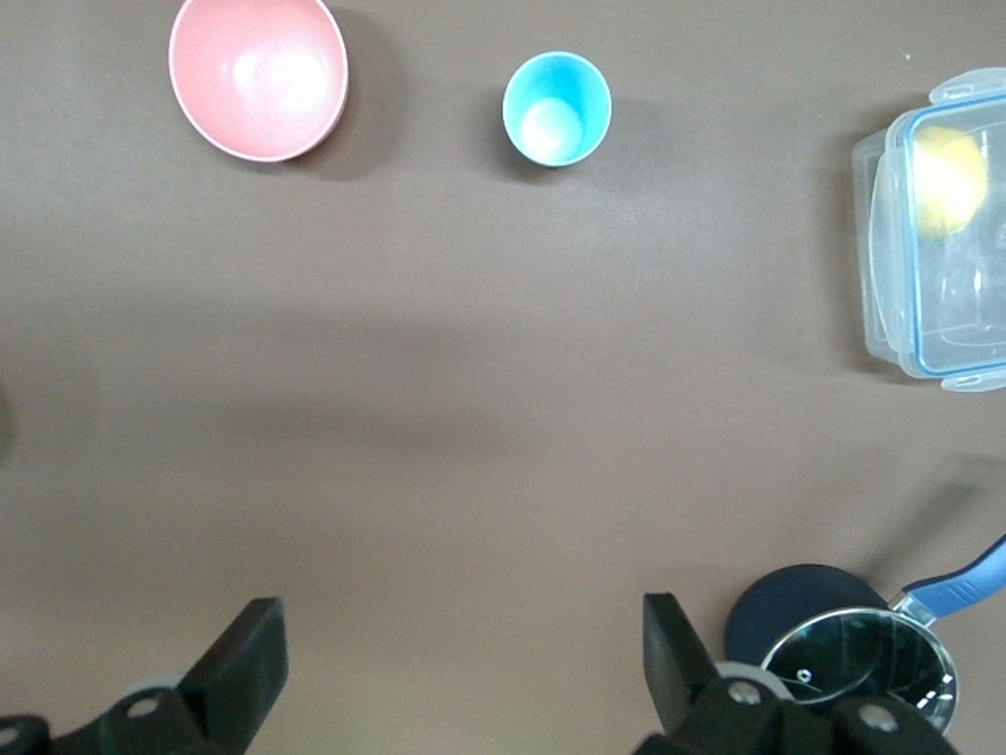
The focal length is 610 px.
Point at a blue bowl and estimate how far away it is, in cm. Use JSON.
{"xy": [557, 101], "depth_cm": 49.2}
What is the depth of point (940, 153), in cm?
46.5
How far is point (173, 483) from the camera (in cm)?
58.0
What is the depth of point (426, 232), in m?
0.524
